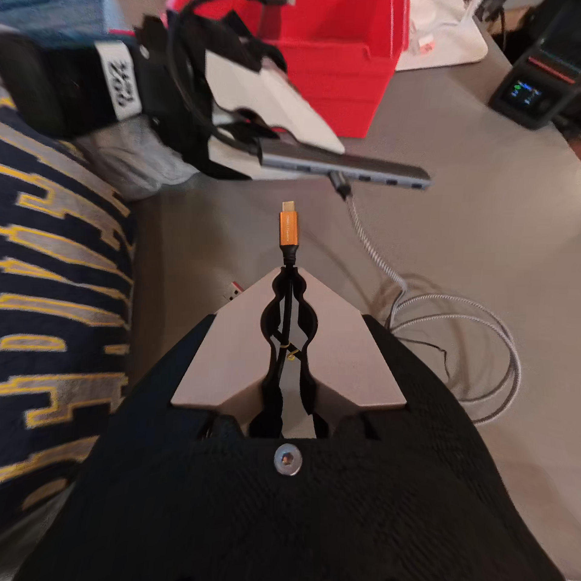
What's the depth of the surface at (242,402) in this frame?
Approximately 6.7 cm
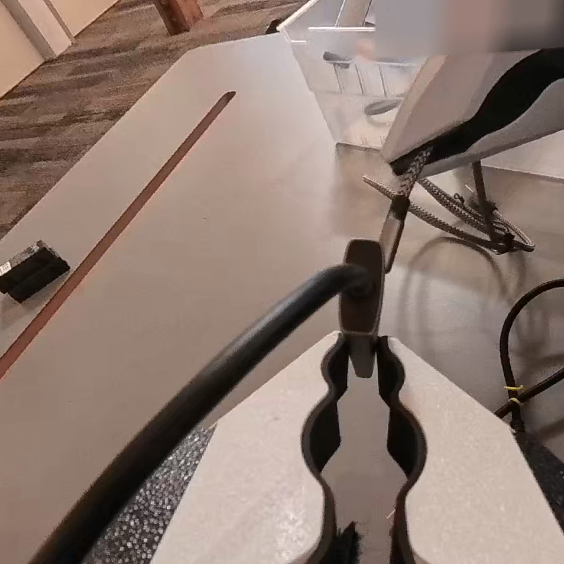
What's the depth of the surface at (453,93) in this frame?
Approximately 14.0 cm
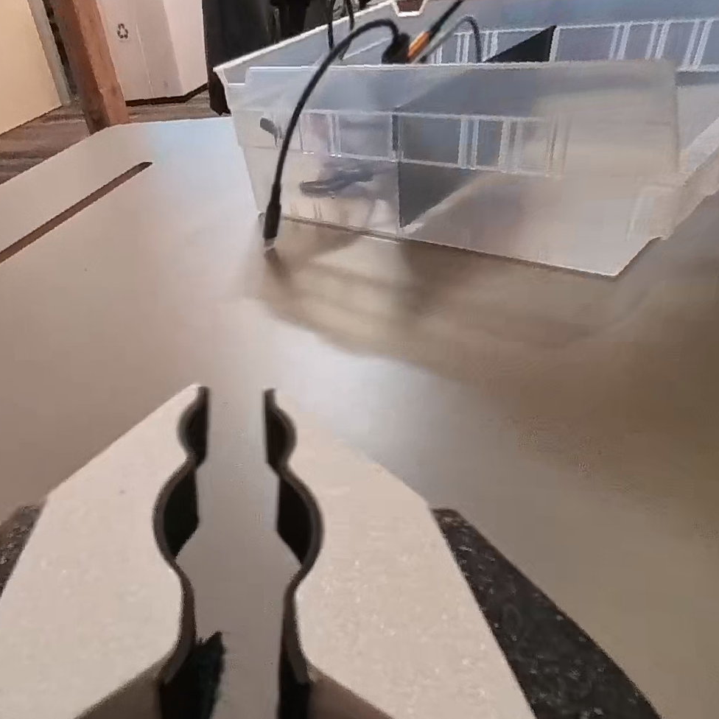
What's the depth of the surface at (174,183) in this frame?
Approximately 57.7 cm
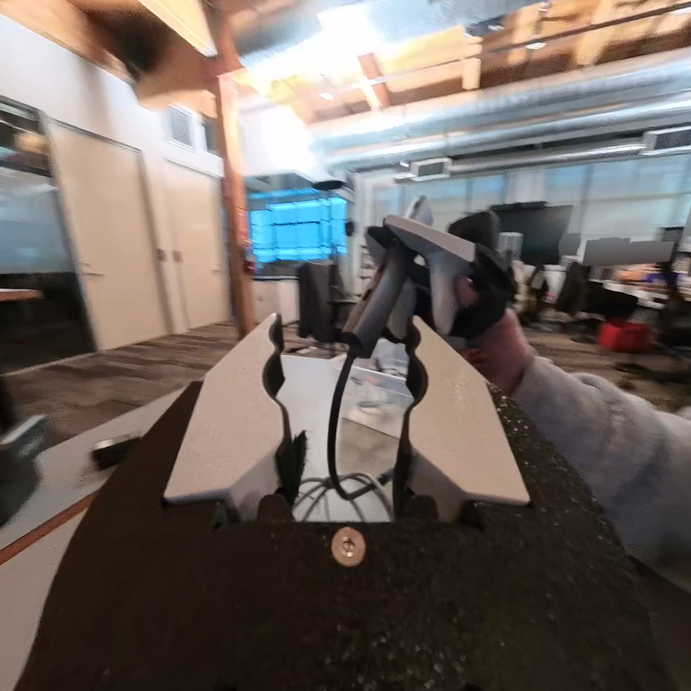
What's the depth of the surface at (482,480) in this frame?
Approximately 6.4 cm
